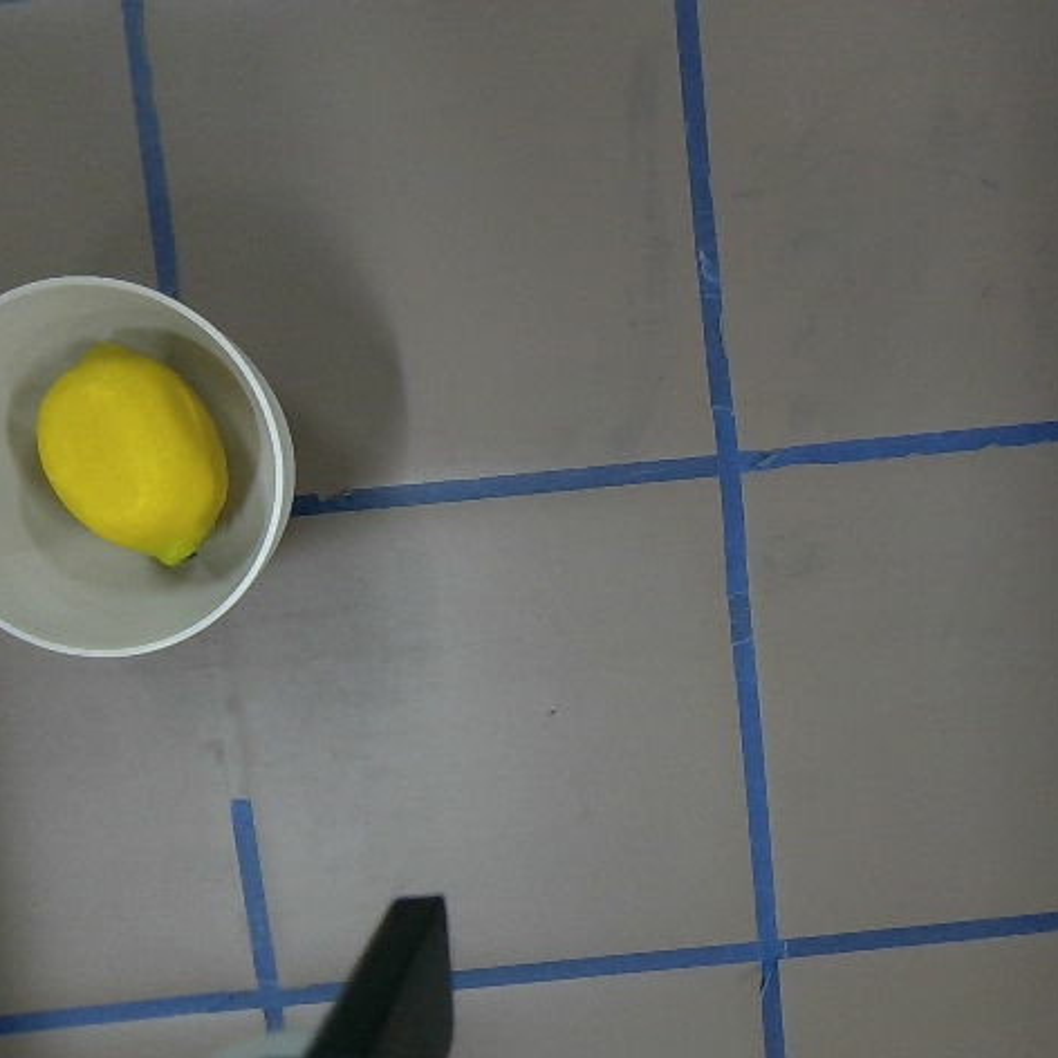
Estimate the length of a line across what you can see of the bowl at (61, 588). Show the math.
True size ~ 14.9 cm
Edge pixels: (126, 283), (126, 655)
Size in the image = 655 - 283 = 372 px
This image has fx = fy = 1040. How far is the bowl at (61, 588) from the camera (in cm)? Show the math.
Distance from the camera = focal length * true size / size in the image = 1040 * 14.9 / 372 = 41.7 cm
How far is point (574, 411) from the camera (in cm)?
48.2
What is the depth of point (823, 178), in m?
0.471
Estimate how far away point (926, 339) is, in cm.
48.0
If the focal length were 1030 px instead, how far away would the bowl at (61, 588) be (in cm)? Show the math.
Distance from the camera = focal length * true size / size in the image = 1030 * 14.9 / 372 = 41.3 cm
